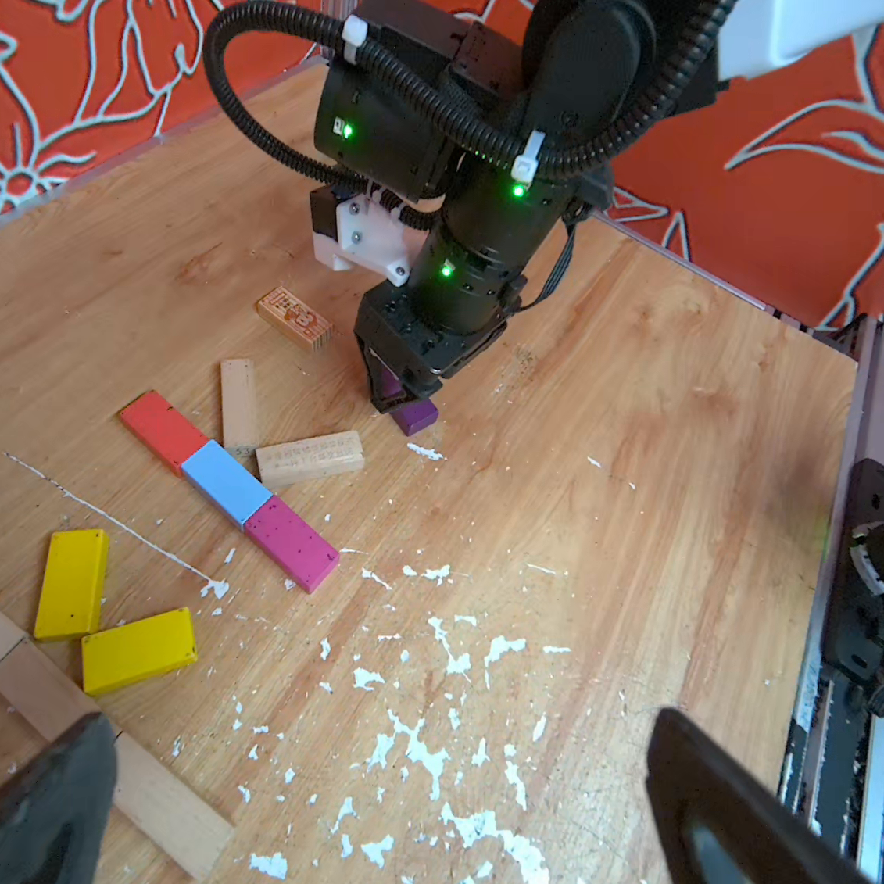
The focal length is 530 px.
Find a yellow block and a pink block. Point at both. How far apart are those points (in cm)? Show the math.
Yellow block: at (146, 648), depth ≈ 29.9 cm
Pink block: at (276, 527), depth ≈ 34.5 cm
Gap across the image ≈ 8.6 cm
Depth gap = 34.5 − 29.9 = 4.6 cm
Total distance = √(gap across the image² + depth gap²) = √(8.6² + 4.6²) = 9.8 cm
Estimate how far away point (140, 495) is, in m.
0.358
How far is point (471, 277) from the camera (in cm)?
28.8
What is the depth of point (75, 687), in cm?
28.5
